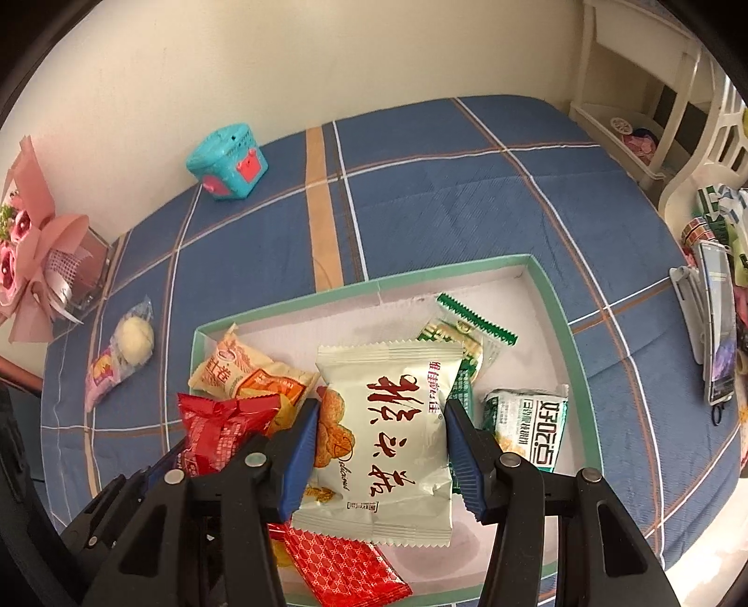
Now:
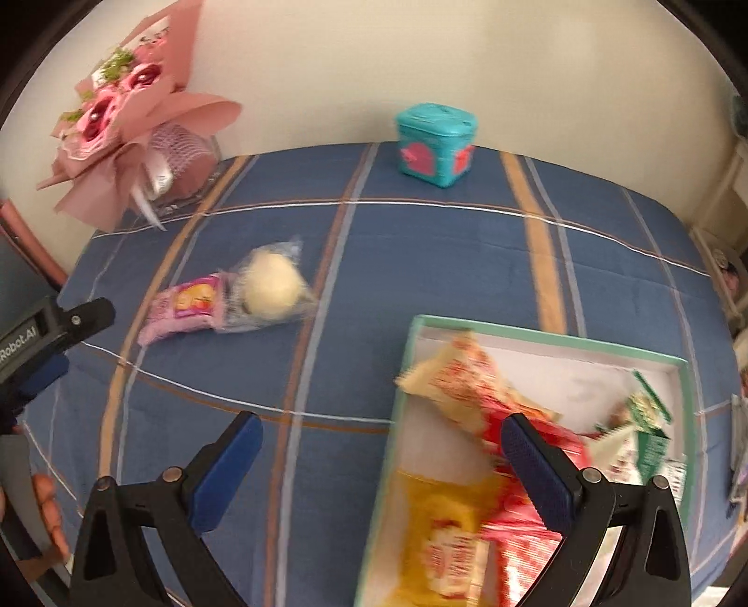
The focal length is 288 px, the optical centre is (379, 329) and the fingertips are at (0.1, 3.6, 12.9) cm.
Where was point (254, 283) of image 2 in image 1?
[120, 344]
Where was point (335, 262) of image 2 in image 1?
[170, 304]
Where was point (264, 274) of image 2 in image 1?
[122, 336]
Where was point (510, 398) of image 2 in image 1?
[258, 373]
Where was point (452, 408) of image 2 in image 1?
[218, 393]
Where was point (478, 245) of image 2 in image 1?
[260, 240]
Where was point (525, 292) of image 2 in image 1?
[302, 263]
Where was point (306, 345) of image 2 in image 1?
[163, 372]
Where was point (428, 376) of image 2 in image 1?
[199, 373]
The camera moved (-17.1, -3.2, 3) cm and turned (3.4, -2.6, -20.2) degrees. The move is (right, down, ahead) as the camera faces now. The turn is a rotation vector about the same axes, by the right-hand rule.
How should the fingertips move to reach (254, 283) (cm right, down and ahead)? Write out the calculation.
Same point in image 1: (120, 344)
Lens distortion: too large to triangulate
Depth ≈ 20.9 cm
Right of the camera ≈ -9.8 cm
Down from the camera ≈ -3.6 cm
From the fingertips = (right, down, depth) - fingertips = (-9.8, -3.6, 20.9) - (0.1, 3.6, 12.9) = (-9.9, -7.2, 8.0) cm
Between the fingers? no
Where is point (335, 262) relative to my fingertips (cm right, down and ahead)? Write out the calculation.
Same point in image 1: (170, 304)
Lens distortion: too large to triangulate
Depth ≈ 25.9 cm
Right of the camera ≈ -4.0 cm
Down from the camera ≈ -6.2 cm
From the fingertips = (right, down, depth) - fingertips = (-4.0, -6.2, 25.9) - (0.1, 3.6, 12.9) = (-4.1, -9.8, 13.0) cm
Between the fingers? no
